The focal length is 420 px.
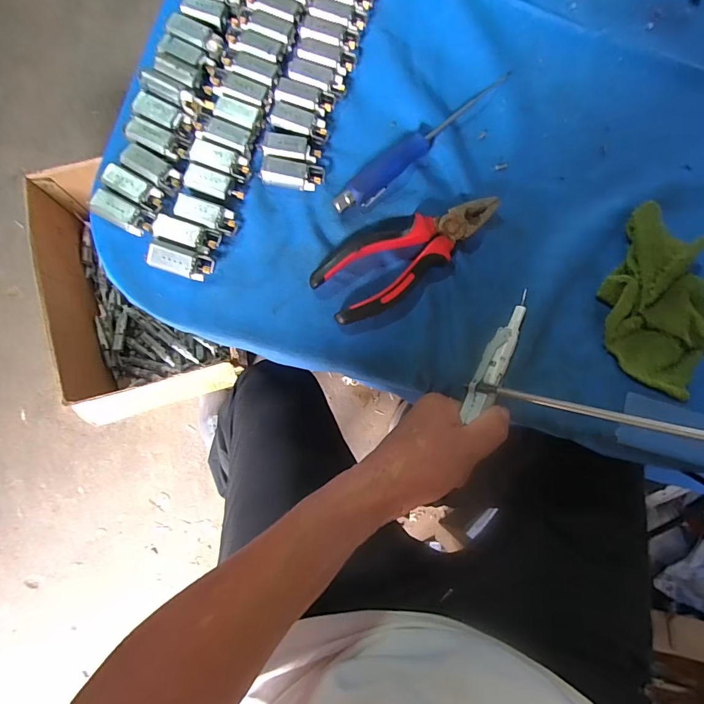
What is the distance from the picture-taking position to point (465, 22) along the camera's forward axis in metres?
0.360

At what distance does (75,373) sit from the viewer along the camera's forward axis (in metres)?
0.761

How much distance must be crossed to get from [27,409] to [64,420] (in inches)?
3.17

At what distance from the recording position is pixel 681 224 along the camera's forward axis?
1.165ft

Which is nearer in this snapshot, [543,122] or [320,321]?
[320,321]

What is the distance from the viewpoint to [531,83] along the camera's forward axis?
360 mm

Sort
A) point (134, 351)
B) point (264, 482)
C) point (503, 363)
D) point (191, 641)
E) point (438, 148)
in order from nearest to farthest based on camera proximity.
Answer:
point (191, 641)
point (503, 363)
point (438, 148)
point (264, 482)
point (134, 351)

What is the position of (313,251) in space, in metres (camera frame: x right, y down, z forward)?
(-0.030, -0.079, 0.328)

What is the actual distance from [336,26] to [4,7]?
1.230m

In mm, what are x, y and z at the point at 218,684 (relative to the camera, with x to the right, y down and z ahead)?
(-76, 189, 238)

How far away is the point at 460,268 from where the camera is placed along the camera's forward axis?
33.3 cm

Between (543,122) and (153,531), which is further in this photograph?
(153,531)

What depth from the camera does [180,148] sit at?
12.55 inches

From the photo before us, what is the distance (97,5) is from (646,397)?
1390mm

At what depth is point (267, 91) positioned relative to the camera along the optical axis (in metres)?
0.327

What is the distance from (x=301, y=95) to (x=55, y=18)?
3.504ft

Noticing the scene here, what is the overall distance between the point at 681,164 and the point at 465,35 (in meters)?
0.219

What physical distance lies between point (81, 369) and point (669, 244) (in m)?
0.889

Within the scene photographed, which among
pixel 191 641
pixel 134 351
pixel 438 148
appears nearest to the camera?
pixel 191 641

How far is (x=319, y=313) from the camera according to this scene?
322 mm

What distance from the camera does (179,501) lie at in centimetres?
88.6

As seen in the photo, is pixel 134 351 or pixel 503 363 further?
pixel 134 351

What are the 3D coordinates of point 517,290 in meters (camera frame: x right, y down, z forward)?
(0.131, -0.048, 0.330)
